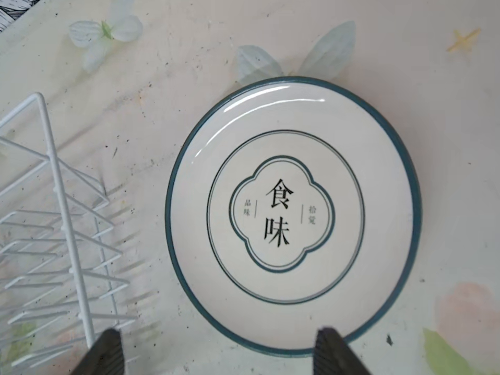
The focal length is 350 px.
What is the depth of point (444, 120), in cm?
24.0
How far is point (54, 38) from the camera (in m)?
0.451
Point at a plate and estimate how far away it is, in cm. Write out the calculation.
Pixel: (295, 208)
Endpoints: (171, 257), (414, 173)
Size in the image = sqrt((414 - 171)^2 + (257 - 173)^2) = 257 px
True size ≈ 17.7 cm
Distance from the camera = focal length * true size / size in the image = 350 * 17.7 / 257 = 24.1 cm
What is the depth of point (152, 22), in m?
0.383
